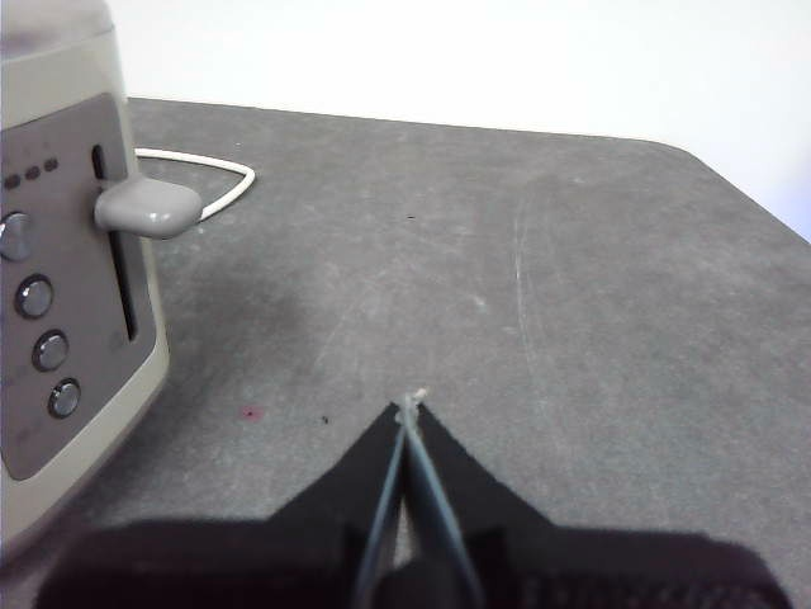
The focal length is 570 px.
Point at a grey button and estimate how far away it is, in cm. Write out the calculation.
Position in the image: (52, 345)
Endpoints: (36, 366), (63, 338)
Size in pixels = √((63 − 36)² + (366 − 338)²) = 39 px
Physical size ≈ 1.2 cm
Distance from the camera = focal length × physical size / size in pixels = 570 × 1.2 / 39 = 17.5 cm
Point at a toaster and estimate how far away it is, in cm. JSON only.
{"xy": [85, 352], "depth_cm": 20.4}
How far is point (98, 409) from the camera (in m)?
0.217
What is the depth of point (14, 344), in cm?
17.3
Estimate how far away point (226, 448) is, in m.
0.268
